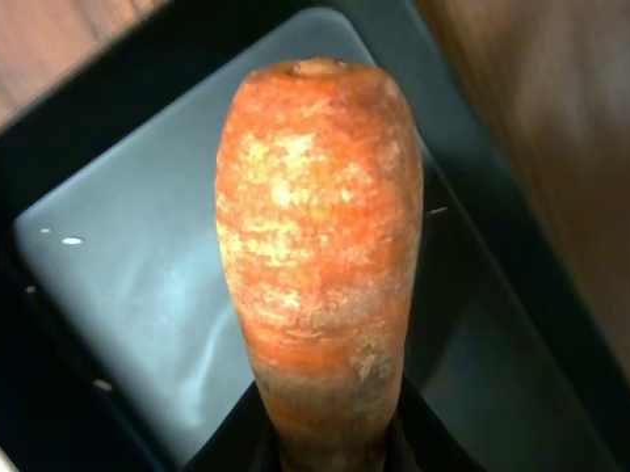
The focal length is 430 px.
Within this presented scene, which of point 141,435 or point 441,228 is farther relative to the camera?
point 141,435

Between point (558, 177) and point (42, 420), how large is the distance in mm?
207

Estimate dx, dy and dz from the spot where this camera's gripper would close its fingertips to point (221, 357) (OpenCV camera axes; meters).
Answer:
(-0.040, 0.017, 0.083)

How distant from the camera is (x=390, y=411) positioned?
0.226 feet

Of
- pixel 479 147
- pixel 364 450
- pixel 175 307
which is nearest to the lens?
pixel 364 450

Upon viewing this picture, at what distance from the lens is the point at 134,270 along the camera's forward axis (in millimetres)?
175

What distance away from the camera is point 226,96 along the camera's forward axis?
0.162 meters

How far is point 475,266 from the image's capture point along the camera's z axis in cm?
16.3

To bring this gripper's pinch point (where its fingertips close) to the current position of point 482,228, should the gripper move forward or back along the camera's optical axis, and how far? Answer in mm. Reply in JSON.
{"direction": "forward", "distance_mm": 66}

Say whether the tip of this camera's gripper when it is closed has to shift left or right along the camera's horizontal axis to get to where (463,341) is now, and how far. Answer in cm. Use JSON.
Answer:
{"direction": "right", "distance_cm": 5.8}

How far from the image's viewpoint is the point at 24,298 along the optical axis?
174 millimetres

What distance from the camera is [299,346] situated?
61 millimetres

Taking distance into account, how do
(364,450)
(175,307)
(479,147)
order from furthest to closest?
(175,307)
(479,147)
(364,450)

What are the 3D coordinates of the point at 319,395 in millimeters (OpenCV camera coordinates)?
(1, 24, 64)

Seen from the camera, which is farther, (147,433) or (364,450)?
(147,433)

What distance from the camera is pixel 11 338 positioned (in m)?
0.159

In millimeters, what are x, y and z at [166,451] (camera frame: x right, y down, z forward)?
(-65, 94, 185)

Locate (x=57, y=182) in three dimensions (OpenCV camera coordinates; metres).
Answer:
(-0.102, -0.021, 0.170)

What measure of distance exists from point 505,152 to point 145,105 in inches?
5.36

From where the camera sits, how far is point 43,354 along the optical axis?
168 millimetres

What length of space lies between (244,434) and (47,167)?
14.2 centimetres

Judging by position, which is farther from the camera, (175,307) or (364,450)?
(175,307)

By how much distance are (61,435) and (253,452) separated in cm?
13.1

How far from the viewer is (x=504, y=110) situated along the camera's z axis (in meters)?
0.154

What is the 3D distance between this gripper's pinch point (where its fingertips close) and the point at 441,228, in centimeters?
9.0

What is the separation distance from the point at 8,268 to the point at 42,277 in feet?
0.042
